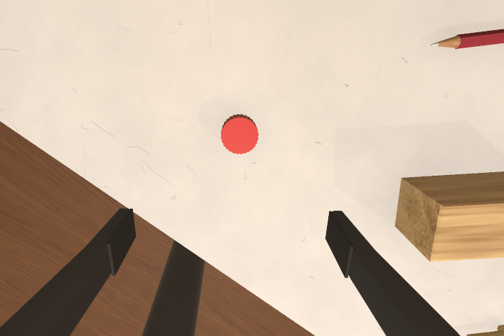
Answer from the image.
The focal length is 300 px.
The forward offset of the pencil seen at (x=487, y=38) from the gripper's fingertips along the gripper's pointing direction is 12.0 centimetres.
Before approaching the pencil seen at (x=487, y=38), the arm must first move 16.9 centimetres to the right and 6.7 centimetres up.
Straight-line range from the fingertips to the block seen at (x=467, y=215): 17.6 centimetres.
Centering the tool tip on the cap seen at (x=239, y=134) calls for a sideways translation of 0.5 centimetres to the right.
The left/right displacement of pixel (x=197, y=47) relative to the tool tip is 2.4 centimetres to the left.
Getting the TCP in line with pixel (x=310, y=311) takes 7.4 centimetres to the right and 17.1 centimetres down.
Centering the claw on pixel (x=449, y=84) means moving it 15.7 centimetres to the right and 3.7 centimetres up.
